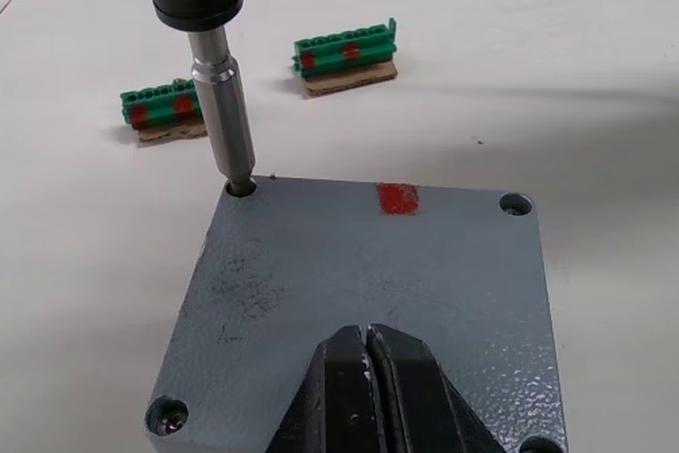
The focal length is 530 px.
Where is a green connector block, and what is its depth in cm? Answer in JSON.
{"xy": [319, 55], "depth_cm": 24.2}
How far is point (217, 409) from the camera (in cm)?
9.9
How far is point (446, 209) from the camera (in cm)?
12.8
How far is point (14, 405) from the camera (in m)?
0.162
